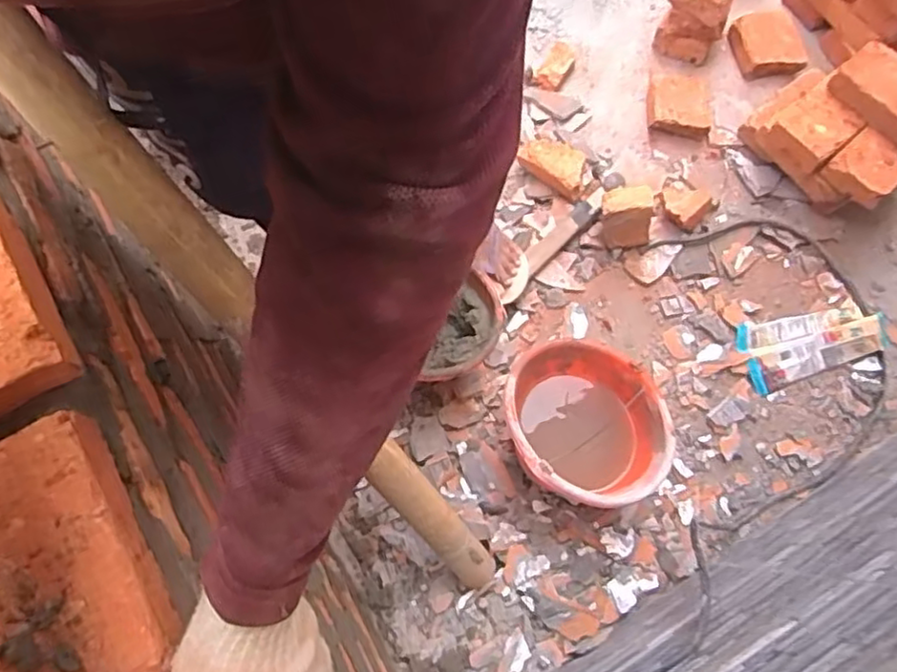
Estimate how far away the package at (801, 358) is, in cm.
113.3
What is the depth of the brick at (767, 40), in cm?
130.0
